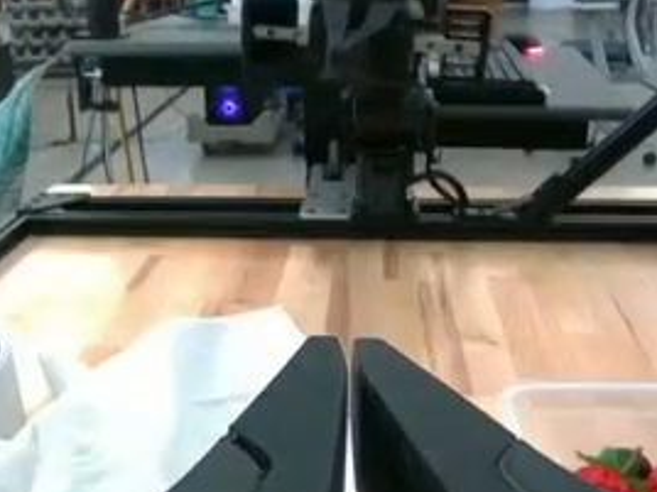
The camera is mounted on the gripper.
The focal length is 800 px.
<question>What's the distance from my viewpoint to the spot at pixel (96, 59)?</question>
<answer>110 centimetres</answer>
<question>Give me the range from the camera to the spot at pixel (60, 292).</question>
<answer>67 centimetres</answer>
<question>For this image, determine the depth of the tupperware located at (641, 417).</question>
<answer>44 centimetres</answer>
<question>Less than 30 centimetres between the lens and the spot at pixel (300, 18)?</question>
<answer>no</answer>
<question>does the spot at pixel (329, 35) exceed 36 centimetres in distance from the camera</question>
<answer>yes</answer>
